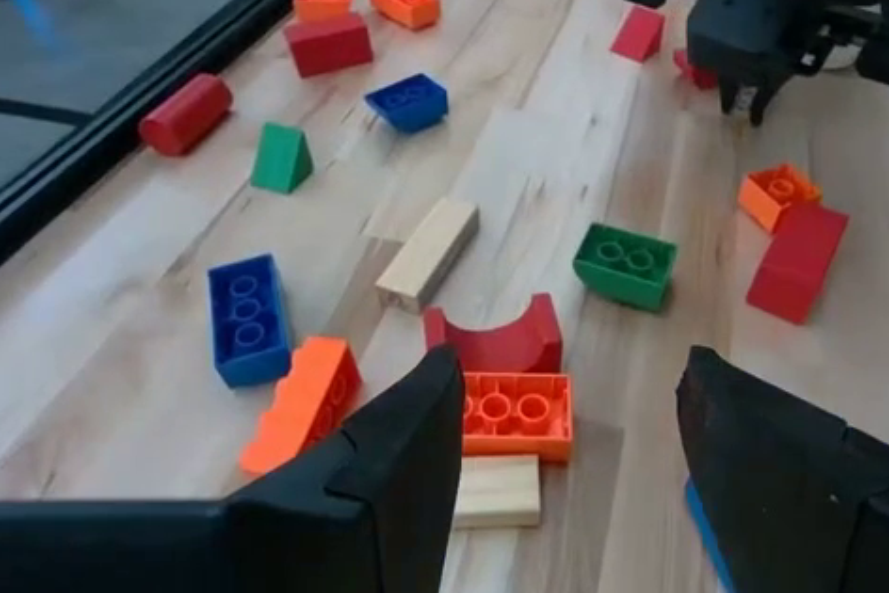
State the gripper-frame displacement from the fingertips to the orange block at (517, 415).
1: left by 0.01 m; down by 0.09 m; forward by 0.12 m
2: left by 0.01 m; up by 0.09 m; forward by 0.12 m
1
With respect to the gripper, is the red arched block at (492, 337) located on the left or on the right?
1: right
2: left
2
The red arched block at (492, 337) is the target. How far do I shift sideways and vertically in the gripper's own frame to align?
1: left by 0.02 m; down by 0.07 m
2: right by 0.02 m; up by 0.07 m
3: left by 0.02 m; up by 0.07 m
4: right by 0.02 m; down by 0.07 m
1
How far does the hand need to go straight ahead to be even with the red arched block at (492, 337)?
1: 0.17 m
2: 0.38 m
1
